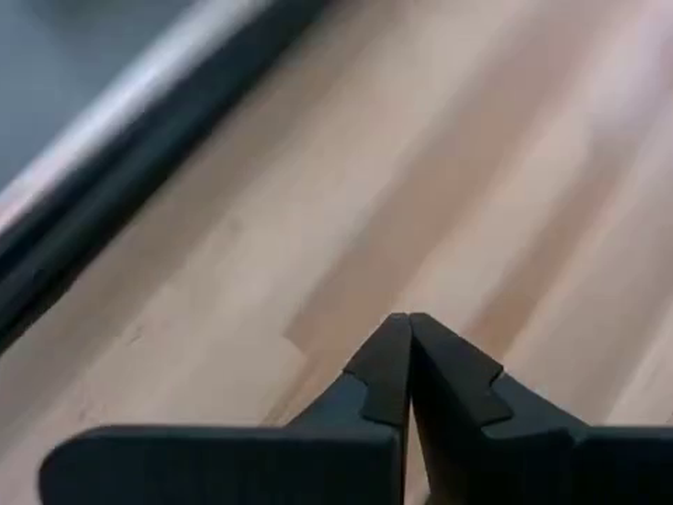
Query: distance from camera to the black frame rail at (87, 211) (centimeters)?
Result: Roughly 16.9 cm from the viewpoint.
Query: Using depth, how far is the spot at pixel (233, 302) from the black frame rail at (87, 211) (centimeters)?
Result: Close to 6.1 cm.
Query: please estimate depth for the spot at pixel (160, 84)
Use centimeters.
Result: Approximately 17.6 cm.
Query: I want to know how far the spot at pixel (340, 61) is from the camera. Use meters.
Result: About 0.194 m from the camera.
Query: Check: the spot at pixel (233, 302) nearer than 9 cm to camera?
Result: no
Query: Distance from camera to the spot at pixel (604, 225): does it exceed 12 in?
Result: no
